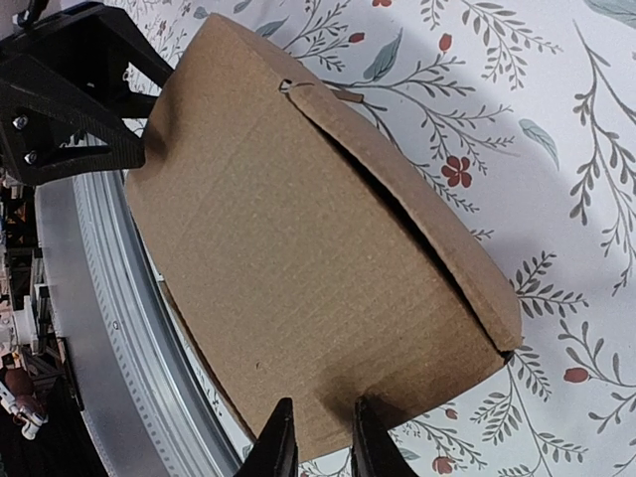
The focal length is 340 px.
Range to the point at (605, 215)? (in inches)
Approx. 3.9 in.
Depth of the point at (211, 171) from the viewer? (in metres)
Approx. 0.118 m.
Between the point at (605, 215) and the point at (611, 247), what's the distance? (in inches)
Approx. 0.5 in.
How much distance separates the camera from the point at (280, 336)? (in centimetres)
Approx. 10.8 cm.
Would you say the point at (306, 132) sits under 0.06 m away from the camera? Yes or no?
No.
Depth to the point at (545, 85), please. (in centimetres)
Approx. 11.0 cm.
